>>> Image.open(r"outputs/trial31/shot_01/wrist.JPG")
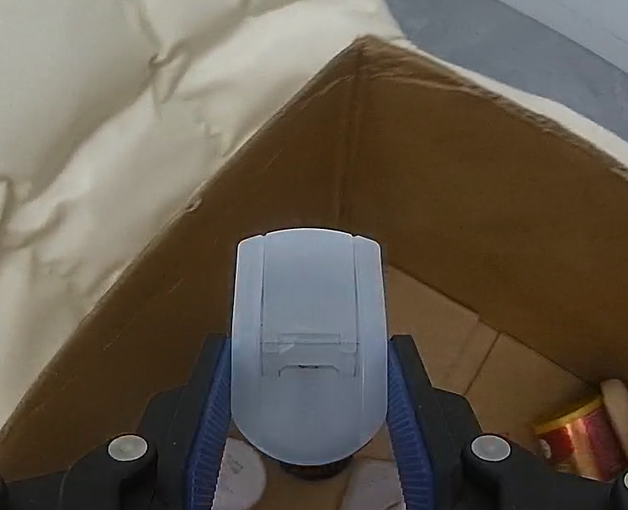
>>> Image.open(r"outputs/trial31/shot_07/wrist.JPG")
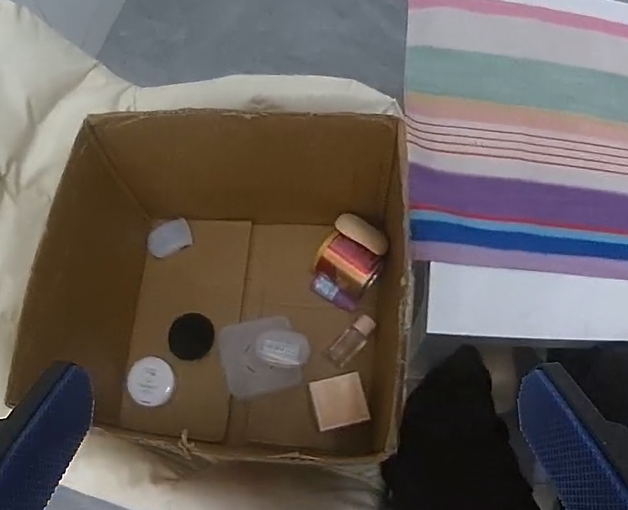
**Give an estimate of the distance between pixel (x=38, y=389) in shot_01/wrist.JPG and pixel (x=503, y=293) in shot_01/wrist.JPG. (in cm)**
About 29.2 centimetres, straight-line.

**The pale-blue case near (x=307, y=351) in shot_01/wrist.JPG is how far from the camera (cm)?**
Somewhere near 12.4 centimetres.

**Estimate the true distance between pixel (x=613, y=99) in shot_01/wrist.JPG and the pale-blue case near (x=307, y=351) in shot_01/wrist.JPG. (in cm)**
roughly 116.6 centimetres

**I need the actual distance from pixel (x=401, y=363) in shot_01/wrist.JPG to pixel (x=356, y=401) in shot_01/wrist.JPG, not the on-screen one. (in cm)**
Around 1.6 centimetres, point to point.

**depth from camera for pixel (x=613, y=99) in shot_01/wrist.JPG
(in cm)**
I'd say 99.6 centimetres.

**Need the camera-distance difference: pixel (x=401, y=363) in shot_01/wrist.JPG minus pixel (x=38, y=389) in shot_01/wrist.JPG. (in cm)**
-5.3 centimetres.

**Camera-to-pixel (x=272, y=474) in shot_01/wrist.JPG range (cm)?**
About 34.6 centimetres.

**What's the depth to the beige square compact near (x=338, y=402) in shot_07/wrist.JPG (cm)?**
About 49.8 centimetres from the camera.

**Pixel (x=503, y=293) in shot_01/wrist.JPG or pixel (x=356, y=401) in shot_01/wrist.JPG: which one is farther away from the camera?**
Pixel (x=503, y=293) in shot_01/wrist.JPG, it's more distant.

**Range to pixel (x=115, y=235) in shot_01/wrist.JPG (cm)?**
Pixel (x=115, y=235) in shot_01/wrist.JPG sits about 34.8 centimetres away.

